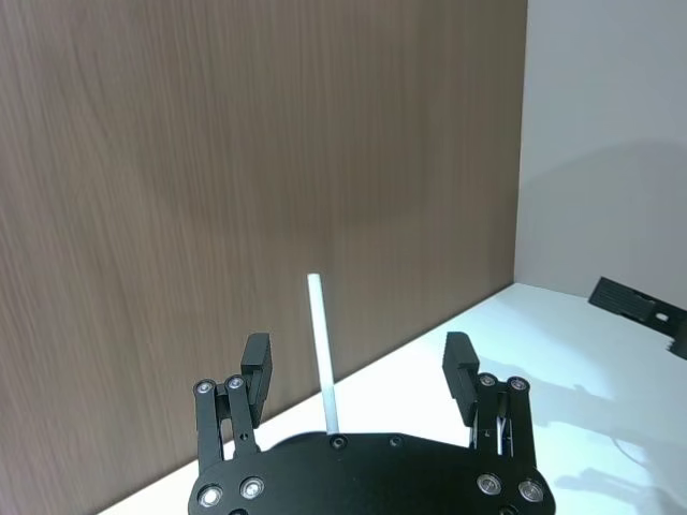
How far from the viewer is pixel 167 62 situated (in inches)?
12.79

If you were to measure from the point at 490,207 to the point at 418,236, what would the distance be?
7.54 inches

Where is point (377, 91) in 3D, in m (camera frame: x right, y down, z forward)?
(0.040, -0.191, 0.478)

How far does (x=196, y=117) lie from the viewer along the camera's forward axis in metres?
0.35

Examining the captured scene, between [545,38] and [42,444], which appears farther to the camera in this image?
[545,38]

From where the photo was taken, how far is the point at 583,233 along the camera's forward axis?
0.68 m

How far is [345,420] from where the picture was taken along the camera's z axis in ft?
1.50

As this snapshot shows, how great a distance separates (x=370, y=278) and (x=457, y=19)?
0.35 meters

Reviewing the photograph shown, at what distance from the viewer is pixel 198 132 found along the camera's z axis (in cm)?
35.1

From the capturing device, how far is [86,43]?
0.29m

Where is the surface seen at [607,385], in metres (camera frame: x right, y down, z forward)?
(0.313, 0.149, 0.494)

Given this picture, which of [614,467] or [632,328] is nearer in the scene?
[614,467]

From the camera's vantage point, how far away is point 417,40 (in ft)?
1.65

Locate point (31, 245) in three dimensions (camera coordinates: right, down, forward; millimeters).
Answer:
(-214, -10, 288)

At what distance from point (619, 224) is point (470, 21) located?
37.4 centimetres

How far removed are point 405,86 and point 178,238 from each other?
1.057 feet

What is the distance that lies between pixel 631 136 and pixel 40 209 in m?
0.70

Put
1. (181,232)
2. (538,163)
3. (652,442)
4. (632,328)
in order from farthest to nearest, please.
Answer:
(538,163) > (632,328) > (652,442) > (181,232)

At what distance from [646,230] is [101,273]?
27.46 inches

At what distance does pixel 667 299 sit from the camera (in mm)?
624

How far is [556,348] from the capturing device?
586 millimetres

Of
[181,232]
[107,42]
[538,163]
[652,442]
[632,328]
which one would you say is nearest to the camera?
[107,42]

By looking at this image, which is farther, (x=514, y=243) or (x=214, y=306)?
(x=514, y=243)
